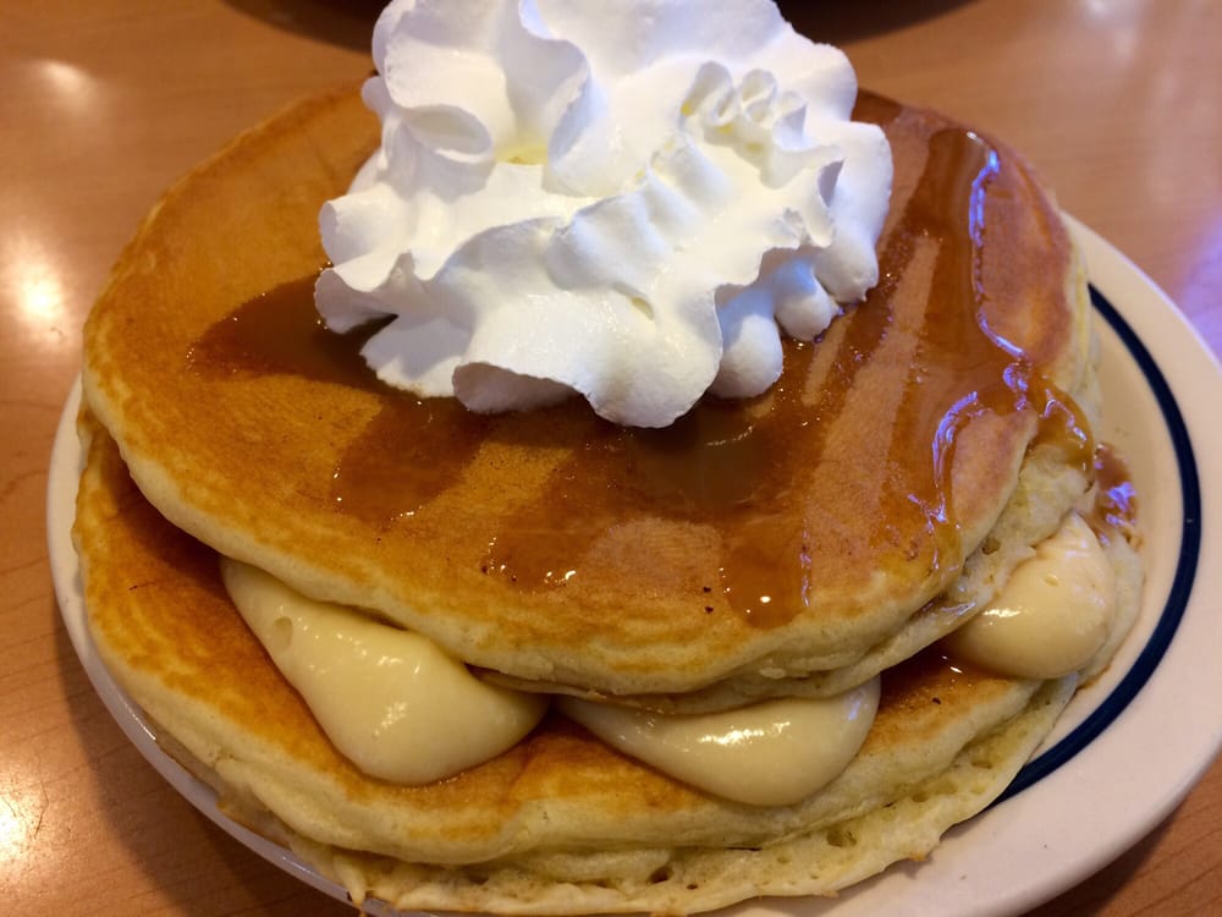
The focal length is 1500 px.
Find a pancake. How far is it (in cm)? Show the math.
Location: (589, 487)
Endpoints: (91, 406), (1088, 457)
Span in the image = sqrt((1088 - 91)**2 + (457 - 406)**2) = 998 px
Physical span ~ 14.5 cm
Depth = focal length * physical span / span in the image = 1500 * 14.5 / 998 = 21.8 cm
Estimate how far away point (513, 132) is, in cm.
23.7
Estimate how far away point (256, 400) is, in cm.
22.3
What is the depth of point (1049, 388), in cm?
23.1
